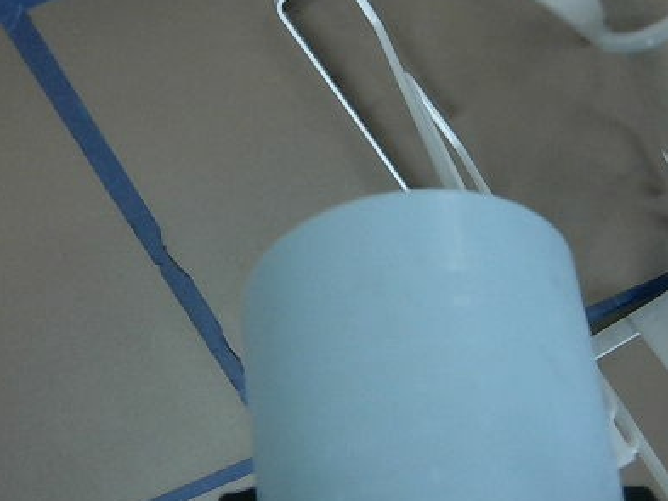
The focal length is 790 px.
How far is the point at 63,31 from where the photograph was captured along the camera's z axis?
28.6 centimetres

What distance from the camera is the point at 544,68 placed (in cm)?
31.7

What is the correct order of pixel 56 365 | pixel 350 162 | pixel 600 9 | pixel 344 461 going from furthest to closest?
pixel 56 365 > pixel 350 162 > pixel 600 9 > pixel 344 461

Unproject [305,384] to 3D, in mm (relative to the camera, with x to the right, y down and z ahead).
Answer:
(-5, 21, 126)

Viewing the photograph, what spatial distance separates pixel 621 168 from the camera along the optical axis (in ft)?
1.14

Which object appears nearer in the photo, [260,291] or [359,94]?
[260,291]

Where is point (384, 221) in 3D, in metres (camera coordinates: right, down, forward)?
(0.008, -0.005, 0.129)

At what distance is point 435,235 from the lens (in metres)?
0.13

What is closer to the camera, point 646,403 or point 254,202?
point 254,202

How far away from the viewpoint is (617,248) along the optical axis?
36.8 centimetres

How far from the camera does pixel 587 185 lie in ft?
1.14

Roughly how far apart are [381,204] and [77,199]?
0.22 metres

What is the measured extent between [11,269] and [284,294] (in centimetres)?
22.9

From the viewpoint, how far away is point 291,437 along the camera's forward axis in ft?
0.41

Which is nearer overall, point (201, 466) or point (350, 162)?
point (350, 162)

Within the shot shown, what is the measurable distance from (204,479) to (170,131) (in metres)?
0.18

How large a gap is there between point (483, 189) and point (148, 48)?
148 mm

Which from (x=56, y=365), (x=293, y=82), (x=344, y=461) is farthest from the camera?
(x=56, y=365)

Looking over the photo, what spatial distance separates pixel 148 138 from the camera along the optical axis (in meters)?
0.31

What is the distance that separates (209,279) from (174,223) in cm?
3.1

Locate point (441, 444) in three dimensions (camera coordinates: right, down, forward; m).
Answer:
(0.015, 0.028, 0.113)

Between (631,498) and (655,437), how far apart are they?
0.33 m

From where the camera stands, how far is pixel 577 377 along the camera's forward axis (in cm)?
12.9
